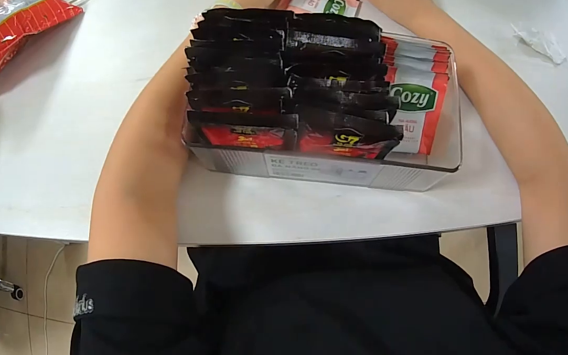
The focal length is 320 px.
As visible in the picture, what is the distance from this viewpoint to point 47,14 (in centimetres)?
31.9

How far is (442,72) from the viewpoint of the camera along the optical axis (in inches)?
9.03

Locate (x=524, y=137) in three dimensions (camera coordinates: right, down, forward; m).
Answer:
(0.227, -0.037, 0.240)

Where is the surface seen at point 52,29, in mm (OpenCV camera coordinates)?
(-348, -225, 355)

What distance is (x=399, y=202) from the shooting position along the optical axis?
0.270 metres

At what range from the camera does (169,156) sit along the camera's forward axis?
23.5cm

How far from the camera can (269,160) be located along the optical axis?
23.4 cm

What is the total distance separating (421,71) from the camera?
235 mm

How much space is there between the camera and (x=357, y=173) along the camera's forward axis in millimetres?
240

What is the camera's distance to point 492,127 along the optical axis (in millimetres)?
272

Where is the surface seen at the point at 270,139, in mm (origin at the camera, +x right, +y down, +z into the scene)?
(-9, -25, 215)

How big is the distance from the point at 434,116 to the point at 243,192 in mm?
180

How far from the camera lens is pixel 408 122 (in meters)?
0.253

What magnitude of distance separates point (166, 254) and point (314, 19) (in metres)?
0.203
